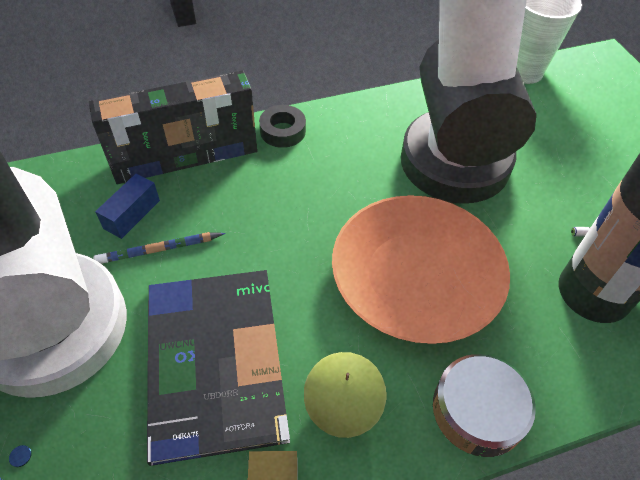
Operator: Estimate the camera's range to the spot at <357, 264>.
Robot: It's 61.5 centimetres away.
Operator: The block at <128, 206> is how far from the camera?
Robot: Close to 62.8 centimetres.
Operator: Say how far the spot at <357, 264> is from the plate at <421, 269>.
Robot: Roughly 6.9 centimetres.
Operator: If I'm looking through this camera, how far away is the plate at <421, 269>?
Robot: Approximately 61.9 centimetres.
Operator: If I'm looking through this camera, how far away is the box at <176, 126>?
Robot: Maybe 64.9 centimetres.
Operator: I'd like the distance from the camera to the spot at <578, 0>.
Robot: The camera is 74.2 centimetres from the spot at <578, 0>.
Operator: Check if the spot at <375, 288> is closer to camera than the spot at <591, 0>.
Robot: yep
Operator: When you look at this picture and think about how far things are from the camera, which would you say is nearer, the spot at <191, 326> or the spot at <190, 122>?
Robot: The nearer one is the spot at <191, 326>.
